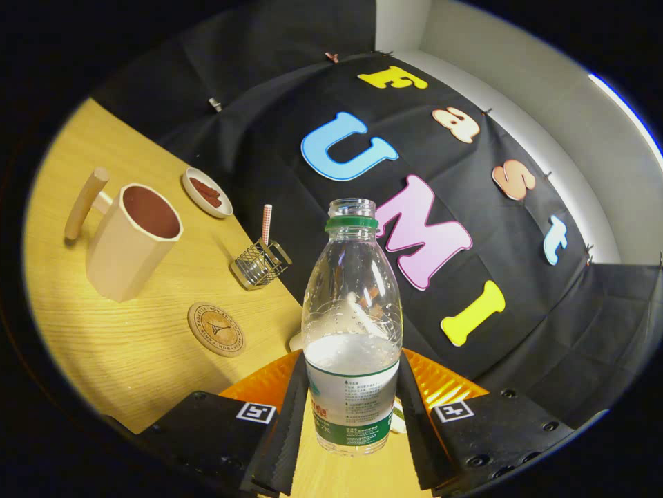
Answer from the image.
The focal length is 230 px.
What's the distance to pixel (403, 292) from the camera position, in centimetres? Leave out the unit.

68.4

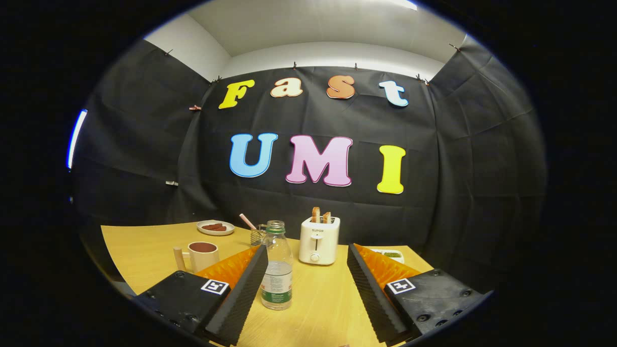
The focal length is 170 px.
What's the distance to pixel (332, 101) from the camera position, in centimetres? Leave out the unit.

95.3

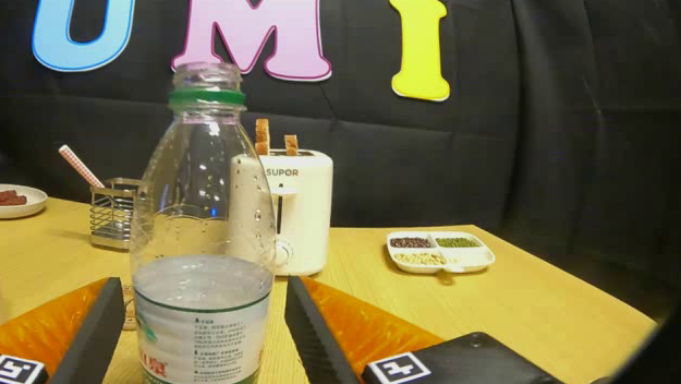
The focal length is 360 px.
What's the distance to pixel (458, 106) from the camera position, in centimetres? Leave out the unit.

80.1

